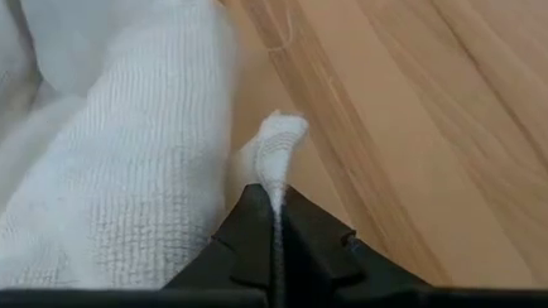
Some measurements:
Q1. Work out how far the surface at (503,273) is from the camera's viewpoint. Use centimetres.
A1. It's 15 cm away.

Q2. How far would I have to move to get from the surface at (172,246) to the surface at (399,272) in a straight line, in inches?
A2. Estimated: 2 in.

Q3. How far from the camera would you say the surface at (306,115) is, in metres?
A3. 0.18 m.

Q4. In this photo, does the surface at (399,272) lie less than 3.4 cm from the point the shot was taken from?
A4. No.

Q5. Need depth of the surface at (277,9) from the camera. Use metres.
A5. The surface at (277,9) sits about 0.20 m away.

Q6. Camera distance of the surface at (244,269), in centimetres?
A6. The depth is 6 cm.

